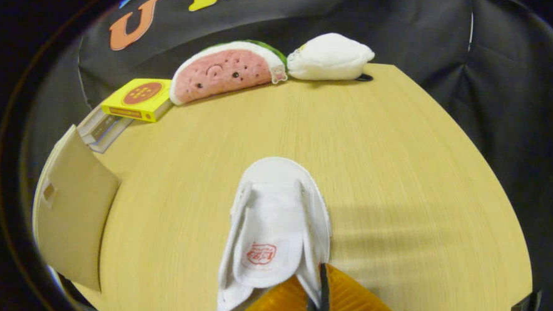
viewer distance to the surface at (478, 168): 6.8 in.
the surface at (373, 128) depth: 11.0 in.
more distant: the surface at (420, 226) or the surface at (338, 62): The surface at (338, 62).
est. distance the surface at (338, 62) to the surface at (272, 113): 7.3 in.
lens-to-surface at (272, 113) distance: 14.3 in.
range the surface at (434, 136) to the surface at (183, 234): 15.0 in.
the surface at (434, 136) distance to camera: 9.5 in.
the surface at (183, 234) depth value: 7.8 in.
